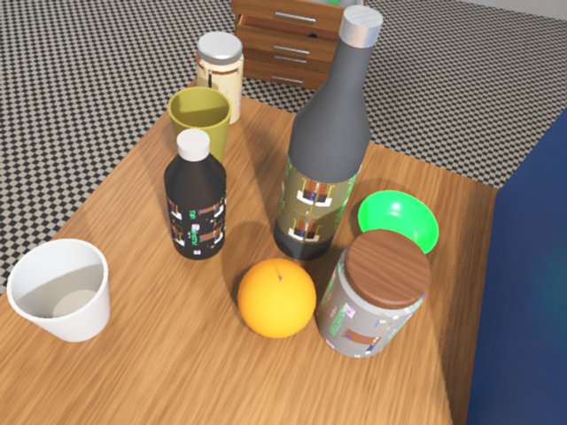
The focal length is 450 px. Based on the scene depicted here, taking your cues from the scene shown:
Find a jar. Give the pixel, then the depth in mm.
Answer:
(221, 67), 592 mm

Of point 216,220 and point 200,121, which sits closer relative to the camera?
point 216,220

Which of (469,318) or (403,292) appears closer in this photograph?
(403,292)

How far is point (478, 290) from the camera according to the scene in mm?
561

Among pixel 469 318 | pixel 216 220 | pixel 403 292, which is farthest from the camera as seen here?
pixel 469 318

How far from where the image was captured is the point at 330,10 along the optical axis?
1574 mm

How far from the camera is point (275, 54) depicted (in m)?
2.001

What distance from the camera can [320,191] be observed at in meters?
0.447

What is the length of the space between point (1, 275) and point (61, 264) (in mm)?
1166

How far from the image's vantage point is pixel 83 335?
0.452m

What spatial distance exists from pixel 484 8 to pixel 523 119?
103.6cm

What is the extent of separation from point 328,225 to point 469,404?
0.239 m

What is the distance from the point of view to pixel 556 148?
1.669ft

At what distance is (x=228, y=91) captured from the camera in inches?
24.53

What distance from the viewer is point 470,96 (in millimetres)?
2255

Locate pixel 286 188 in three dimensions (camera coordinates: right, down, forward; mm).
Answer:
(3, -26, 477)

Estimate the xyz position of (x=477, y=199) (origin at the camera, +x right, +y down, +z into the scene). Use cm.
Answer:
(28.1, -1.9, 65.2)

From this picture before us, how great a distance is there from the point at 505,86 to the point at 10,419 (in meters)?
2.538
